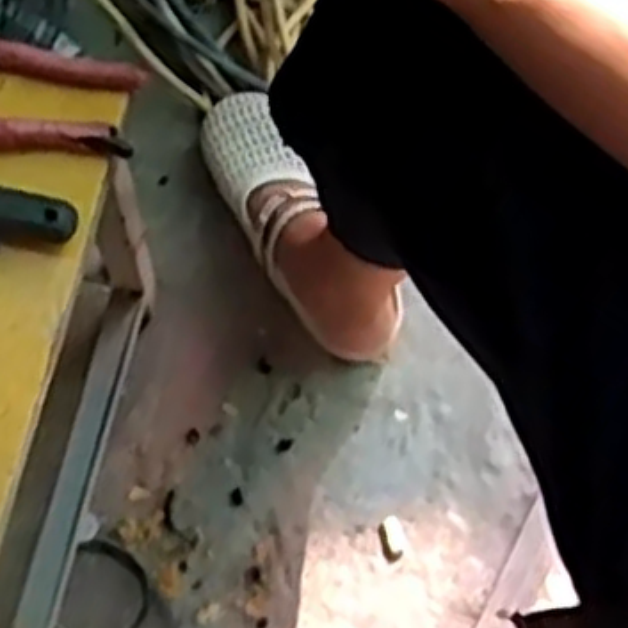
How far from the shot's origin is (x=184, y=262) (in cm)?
99.0

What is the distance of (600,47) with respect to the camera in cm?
46.4

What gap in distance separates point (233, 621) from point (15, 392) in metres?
0.457

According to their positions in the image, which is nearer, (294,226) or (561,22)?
(561,22)

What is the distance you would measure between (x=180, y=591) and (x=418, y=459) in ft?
0.713

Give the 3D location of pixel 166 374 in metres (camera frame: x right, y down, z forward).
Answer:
(-0.123, 0.049, 0.972)

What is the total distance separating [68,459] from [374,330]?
10.01 inches

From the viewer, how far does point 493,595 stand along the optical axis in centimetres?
92.4

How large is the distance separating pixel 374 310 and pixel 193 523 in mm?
228

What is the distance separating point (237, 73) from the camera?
1006mm

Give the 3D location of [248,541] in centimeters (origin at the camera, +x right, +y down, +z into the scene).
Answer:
(-5.2, 18.0, 94.3)

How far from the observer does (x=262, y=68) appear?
101.0cm

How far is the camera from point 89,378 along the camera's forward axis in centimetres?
89.8

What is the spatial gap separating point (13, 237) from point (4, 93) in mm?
80

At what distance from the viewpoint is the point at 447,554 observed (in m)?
0.953

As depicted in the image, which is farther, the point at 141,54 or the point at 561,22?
the point at 141,54

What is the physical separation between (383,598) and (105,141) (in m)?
0.521

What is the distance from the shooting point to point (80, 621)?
0.930 meters

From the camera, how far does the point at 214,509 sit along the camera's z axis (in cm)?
94.9

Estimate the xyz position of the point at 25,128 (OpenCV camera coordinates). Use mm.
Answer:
(-138, -89, 545)
